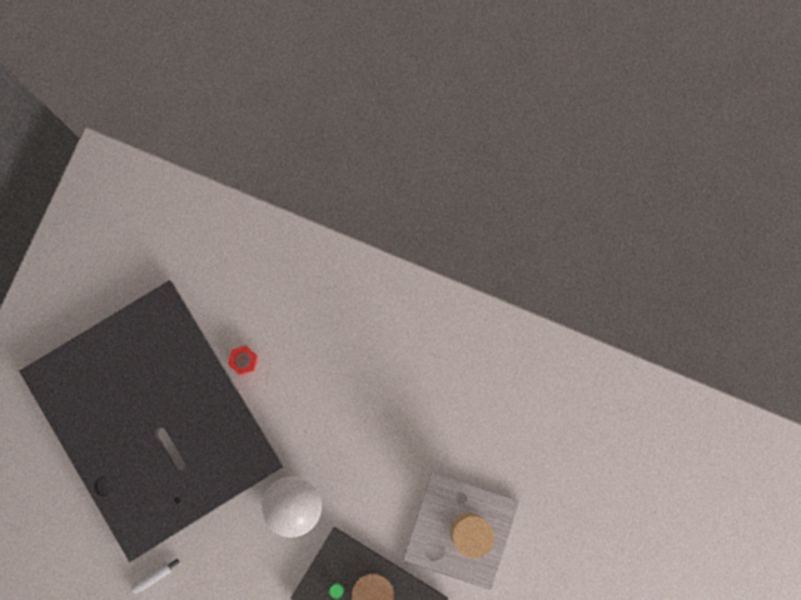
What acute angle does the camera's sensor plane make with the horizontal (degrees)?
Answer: 7
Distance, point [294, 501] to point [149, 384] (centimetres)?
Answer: 19
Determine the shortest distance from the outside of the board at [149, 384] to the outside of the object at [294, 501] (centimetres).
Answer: 1
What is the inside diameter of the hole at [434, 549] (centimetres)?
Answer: 2
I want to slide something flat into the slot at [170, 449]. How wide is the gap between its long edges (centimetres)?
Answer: 1
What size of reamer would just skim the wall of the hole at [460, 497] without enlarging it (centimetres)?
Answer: 1
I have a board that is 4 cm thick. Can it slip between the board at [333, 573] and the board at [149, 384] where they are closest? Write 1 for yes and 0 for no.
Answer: 1
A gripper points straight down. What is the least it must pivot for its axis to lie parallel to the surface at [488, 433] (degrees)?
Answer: 90
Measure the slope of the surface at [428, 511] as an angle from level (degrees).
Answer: 1
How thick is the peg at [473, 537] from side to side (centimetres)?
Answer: 4
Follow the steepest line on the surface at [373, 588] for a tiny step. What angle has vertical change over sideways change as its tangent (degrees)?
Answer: 0
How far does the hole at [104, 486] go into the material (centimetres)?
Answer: 1
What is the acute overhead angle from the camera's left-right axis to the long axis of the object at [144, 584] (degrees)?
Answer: 33
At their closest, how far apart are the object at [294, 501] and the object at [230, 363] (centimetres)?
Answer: 11
